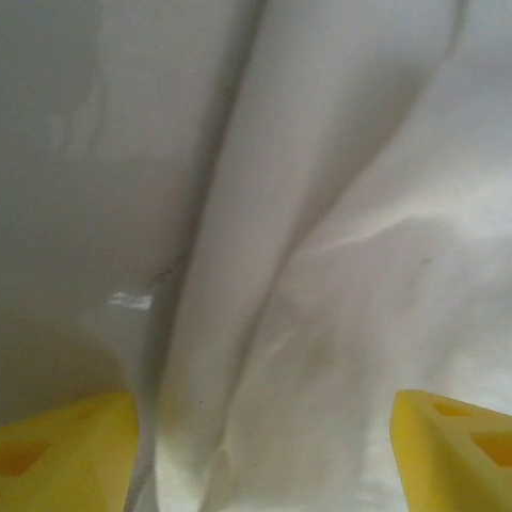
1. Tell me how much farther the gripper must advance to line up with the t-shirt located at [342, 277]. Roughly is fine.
3 cm
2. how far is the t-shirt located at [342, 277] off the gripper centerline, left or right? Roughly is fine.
right by 2 cm
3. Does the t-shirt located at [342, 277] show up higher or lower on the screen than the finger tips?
higher
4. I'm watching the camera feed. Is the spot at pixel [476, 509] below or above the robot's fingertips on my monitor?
below
